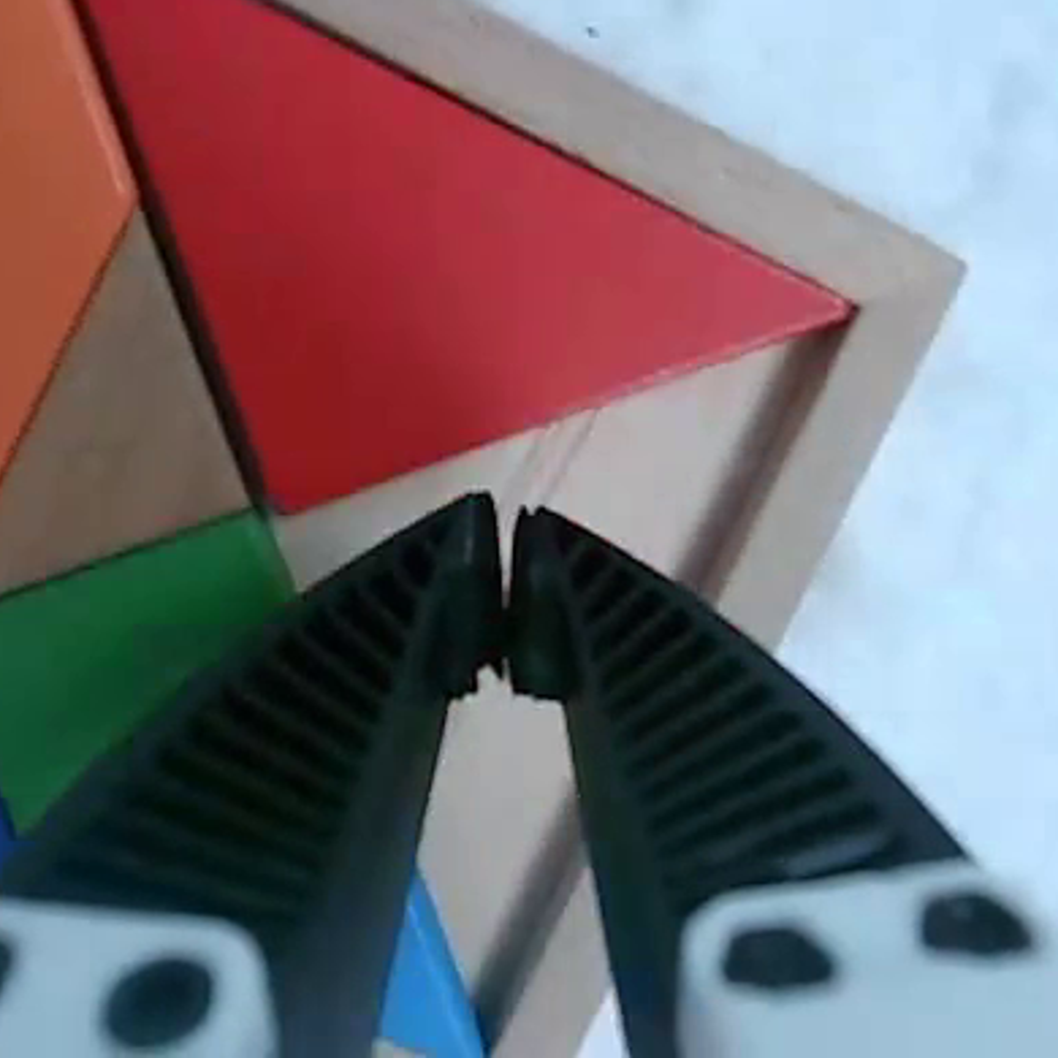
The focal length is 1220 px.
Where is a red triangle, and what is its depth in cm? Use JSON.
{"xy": [408, 275], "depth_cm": 15.0}
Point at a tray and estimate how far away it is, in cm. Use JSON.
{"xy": [516, 82], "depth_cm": 14.9}
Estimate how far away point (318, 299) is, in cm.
14.9
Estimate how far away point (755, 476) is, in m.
0.157
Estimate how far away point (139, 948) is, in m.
0.074
